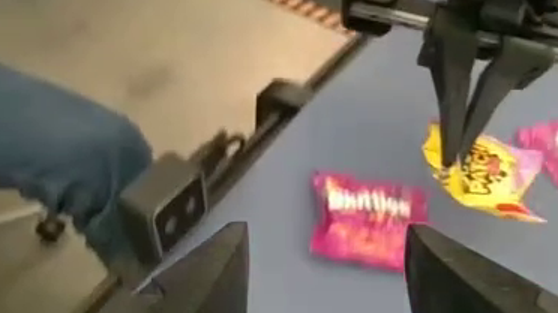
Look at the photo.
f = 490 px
1. does the camera sit more than 20cm from the spot at pixel x=105, y=285
Reply YES or NO.
YES
2. At what distance from the camera does the spot at pixel x=252, y=271 appear?
about 29.4cm
3. For the spot at pixel x=450, y=80 and the spot at pixel x=300, y=171, which is farther from the camera?
the spot at pixel x=300, y=171
4. dist the spot at pixel x=450, y=80 to the spot at pixel x=159, y=189?
about 17.3cm
5. Measure the straight-line distance from the spot at pixel x=105, y=285 to the spot at pixel x=354, y=246.
about 15.0cm
